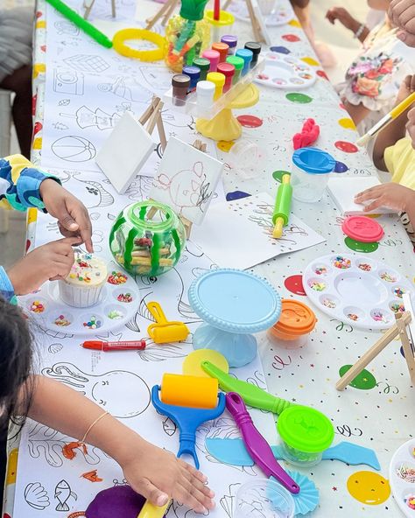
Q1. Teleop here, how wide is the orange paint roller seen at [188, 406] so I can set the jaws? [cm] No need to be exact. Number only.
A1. 9

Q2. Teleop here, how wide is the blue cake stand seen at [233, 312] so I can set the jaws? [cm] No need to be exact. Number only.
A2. 13

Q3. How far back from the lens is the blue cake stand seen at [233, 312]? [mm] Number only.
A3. 1452

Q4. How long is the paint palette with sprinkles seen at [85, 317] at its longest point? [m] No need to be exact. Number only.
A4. 0.16

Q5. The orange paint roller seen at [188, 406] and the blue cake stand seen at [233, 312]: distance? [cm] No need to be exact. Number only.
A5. 15

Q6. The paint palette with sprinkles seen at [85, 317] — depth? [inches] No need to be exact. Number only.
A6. 59

